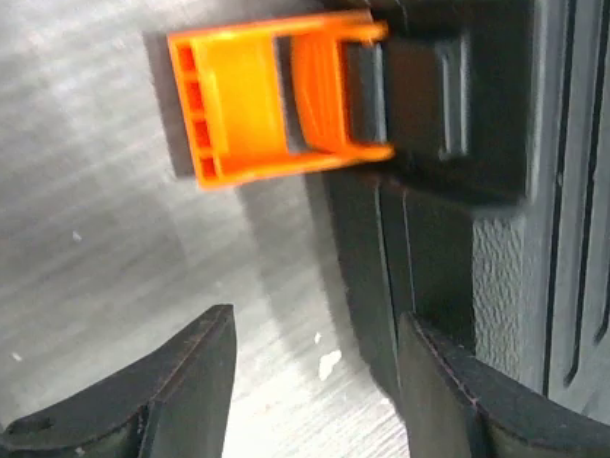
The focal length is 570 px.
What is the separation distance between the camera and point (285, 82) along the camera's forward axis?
154mm

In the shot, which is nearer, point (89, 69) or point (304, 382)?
point (89, 69)

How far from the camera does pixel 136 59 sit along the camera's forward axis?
0.439 feet

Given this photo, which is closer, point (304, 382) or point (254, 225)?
point (254, 225)

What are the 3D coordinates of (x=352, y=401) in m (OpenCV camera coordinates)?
(0.017, 0.064, 0.208)

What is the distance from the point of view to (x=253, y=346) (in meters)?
0.18

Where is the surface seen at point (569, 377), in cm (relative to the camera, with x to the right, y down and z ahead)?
(7.1, 4.0, 15.0)

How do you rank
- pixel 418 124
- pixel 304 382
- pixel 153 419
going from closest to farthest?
pixel 153 419, pixel 418 124, pixel 304 382

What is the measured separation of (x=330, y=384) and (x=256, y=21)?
12.1 centimetres

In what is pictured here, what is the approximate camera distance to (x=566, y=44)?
112 millimetres

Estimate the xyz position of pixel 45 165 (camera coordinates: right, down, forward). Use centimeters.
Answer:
(-5.8, -1.4, 13.0)

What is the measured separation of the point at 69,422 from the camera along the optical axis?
0.07 metres

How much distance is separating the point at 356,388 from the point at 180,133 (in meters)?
0.12

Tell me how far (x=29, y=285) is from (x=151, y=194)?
0.04 metres

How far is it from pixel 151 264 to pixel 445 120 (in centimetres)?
8.2

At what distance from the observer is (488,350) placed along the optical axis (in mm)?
133

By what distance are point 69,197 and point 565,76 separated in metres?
0.11

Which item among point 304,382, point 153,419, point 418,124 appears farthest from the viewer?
point 304,382

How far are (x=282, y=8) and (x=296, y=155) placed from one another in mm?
38

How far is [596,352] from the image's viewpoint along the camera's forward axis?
15.4 cm

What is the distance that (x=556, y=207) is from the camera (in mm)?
126

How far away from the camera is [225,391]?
13.1 centimetres

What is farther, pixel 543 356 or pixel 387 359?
pixel 387 359
